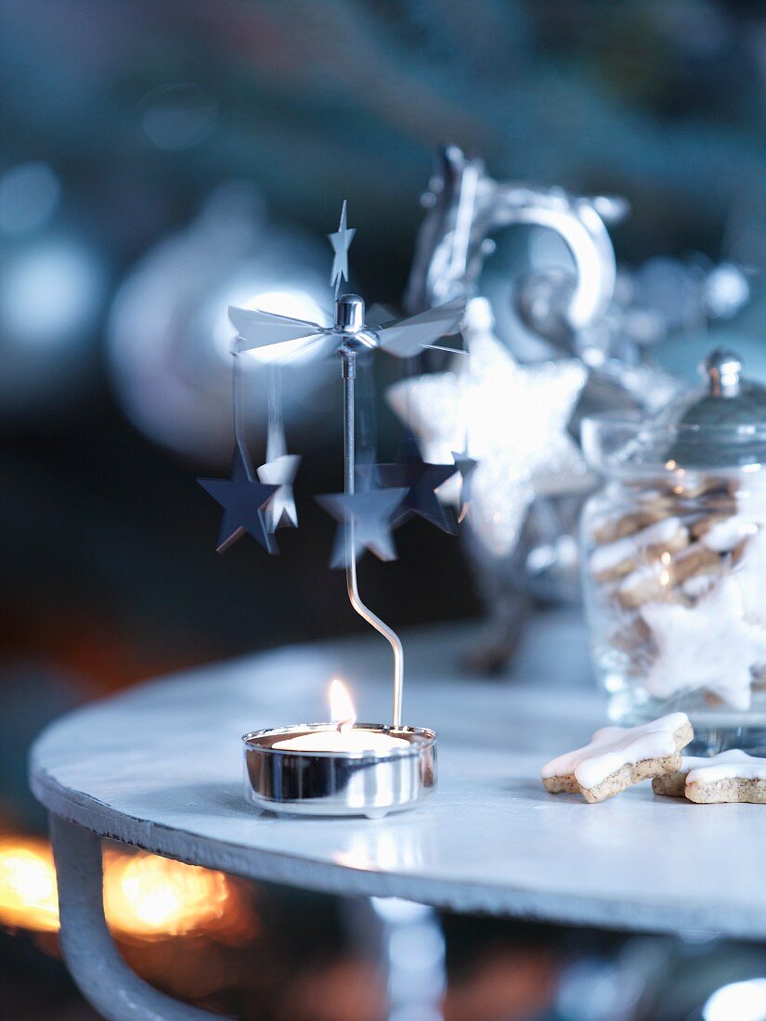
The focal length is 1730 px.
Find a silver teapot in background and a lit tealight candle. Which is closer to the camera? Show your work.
Silver teapot in background: at (552, 326), depth ≈ 72.3 cm
Lit tealight candle: at (343, 731), depth ≈ 48.5 cm
Comparison: 48.5 < 72.3
Answer: lit tealight candle
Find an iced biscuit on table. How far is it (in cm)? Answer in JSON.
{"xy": [620, 757], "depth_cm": 48.6}
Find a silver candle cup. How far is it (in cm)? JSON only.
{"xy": [338, 774], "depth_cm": 46.0}
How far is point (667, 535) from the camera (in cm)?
54.2
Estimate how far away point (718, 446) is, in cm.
55.2
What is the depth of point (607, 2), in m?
0.969
